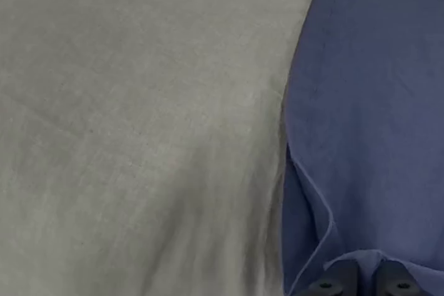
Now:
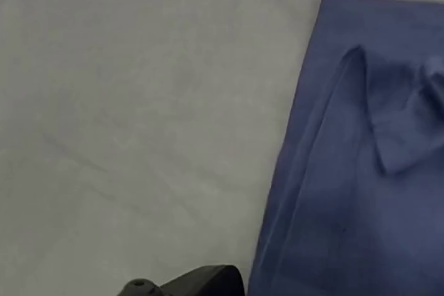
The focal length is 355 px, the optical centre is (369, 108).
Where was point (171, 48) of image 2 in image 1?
out of view
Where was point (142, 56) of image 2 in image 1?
out of view
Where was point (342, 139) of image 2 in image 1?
out of view
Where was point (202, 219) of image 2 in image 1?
out of view
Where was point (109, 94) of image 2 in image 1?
out of view
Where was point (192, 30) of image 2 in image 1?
out of view
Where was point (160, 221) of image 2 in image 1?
out of view
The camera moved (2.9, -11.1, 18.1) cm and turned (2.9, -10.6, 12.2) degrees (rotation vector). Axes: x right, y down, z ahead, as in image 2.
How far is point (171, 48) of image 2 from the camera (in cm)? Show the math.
Same point in image 1: out of view, so can't triangulate
Depth by eye ≈ 20.4 cm
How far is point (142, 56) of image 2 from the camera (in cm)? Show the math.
Same point in image 1: out of view, so can't triangulate
Depth by eye ≈ 19.7 cm
